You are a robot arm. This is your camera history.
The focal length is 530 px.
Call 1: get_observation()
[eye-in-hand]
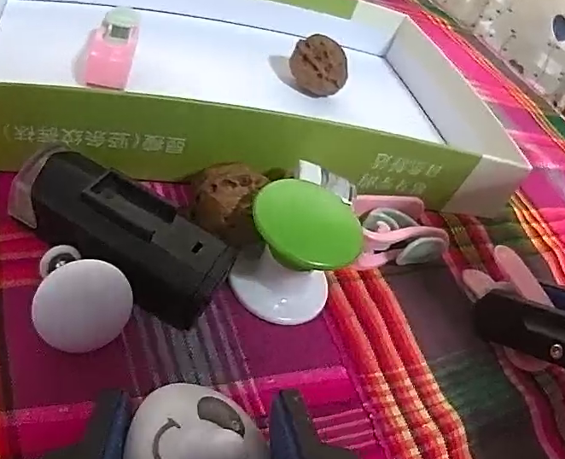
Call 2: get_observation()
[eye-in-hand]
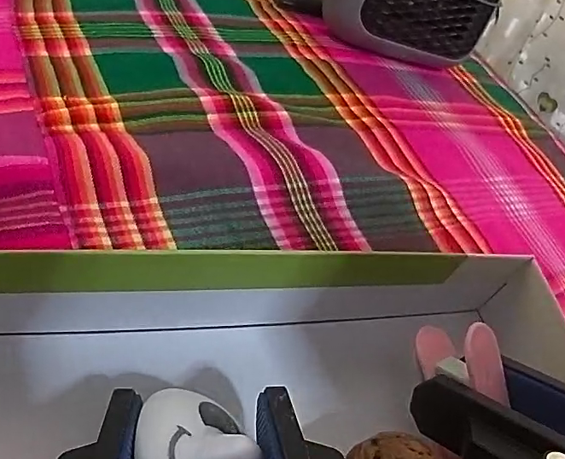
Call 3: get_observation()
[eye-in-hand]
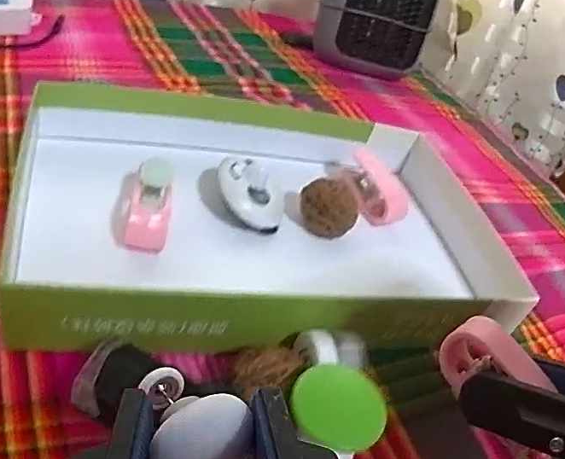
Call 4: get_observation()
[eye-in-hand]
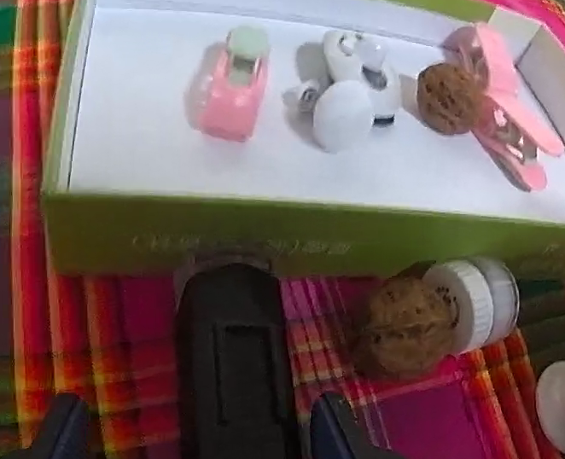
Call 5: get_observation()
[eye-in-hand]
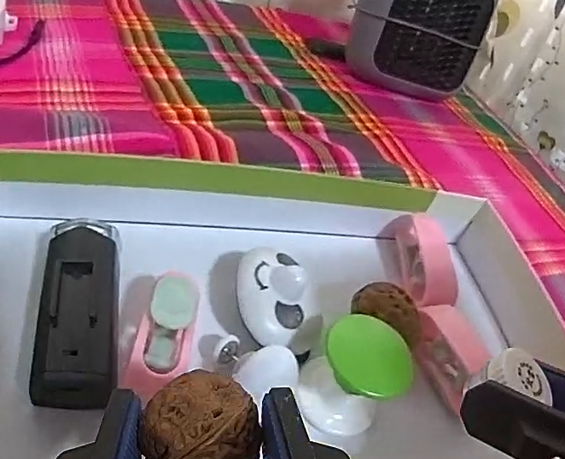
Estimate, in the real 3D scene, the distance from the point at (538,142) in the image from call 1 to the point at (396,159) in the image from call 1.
22.2 cm

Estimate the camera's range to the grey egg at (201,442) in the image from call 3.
10.3 cm

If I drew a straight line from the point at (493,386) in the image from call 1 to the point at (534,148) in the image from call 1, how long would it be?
22.8 cm

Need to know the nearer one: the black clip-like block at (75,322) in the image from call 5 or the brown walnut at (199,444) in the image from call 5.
The brown walnut

